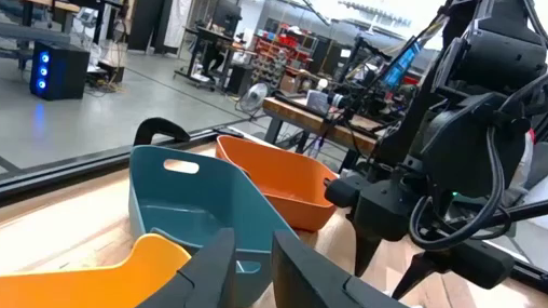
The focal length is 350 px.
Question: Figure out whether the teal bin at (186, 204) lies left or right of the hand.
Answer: Left

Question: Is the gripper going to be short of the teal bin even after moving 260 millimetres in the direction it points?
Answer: Yes

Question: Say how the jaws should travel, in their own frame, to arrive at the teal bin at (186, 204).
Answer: 68 millimetres to the left, 132 millimetres down and 346 millimetres forward

